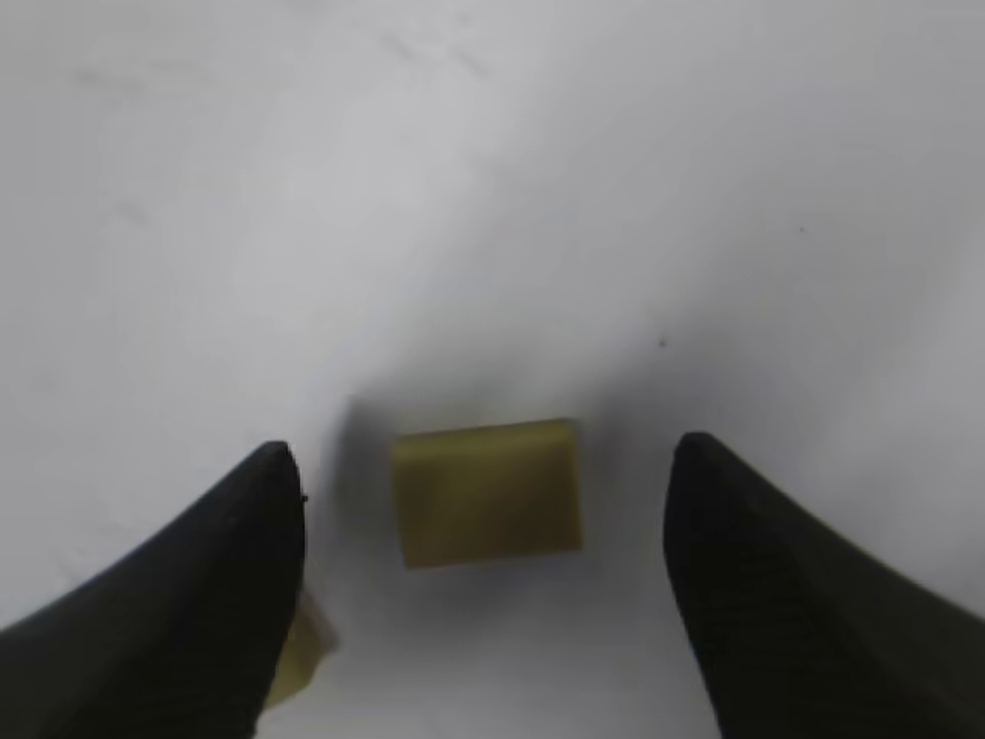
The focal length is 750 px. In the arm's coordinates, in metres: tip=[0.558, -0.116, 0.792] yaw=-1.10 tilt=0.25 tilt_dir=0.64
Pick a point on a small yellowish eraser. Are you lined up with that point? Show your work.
Small yellowish eraser: pixel (485, 491)
Going straight down, the gripper lands at: (489, 491)
Offset right in the picture ≈ -0.001 m
Offset up in the picture ≈ 0.000 m
Picture right, in the arm's axes = (cos(yaw), sin(yaw)) = (cos(-1.10), sin(-1.10)) = (0.454, -0.891)
Picture up, in the arm's axes = (-sin(yaw), cos(yaw)) = (0.891, 0.454)
Move = offset right × picture right + offset up × picture up = -0.001 × (0.454, -0.891) + 0.000 × (0.891, 0.454) = (0.000, 0.001) m
Target = tip + move = (0.558, -0.116) + (0.000, 0.001) = (0.558, -0.115) m
Distance to move = √(0.000² + 0.001²) = 0.001 m
Lined up (within 0.02 m)? 0.001 < 0.02, so yes
